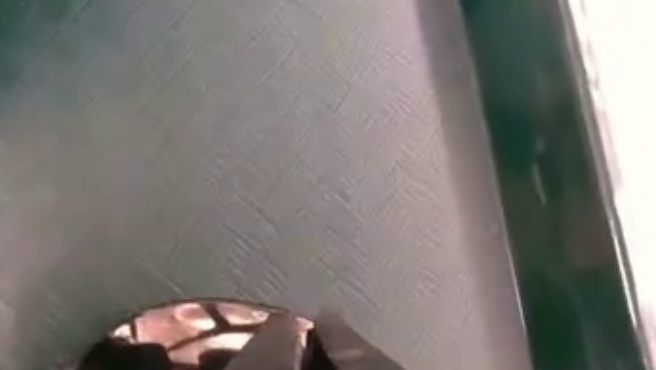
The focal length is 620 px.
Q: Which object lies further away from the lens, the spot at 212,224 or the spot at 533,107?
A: The spot at 533,107.
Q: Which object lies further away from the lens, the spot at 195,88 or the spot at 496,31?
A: The spot at 496,31.
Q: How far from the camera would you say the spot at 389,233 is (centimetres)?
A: 15.3 cm.
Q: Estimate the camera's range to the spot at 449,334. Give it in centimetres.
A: 15.2 cm.
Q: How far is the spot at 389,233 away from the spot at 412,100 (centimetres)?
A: 3.6 cm.
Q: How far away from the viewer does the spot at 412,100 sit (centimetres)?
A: 16.6 cm.
